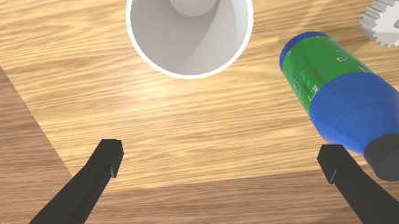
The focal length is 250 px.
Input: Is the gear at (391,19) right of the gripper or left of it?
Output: For the gear at (391,19), it's right.
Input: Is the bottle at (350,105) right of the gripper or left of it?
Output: For the bottle at (350,105), it's right.
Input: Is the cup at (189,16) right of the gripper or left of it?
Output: For the cup at (189,16), it's left.
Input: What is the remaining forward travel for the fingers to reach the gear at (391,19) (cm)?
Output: About 16.5cm.
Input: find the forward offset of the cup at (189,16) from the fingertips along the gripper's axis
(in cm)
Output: Around 18.4cm to go.
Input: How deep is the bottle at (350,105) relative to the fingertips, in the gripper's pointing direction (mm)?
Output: 64mm or so.
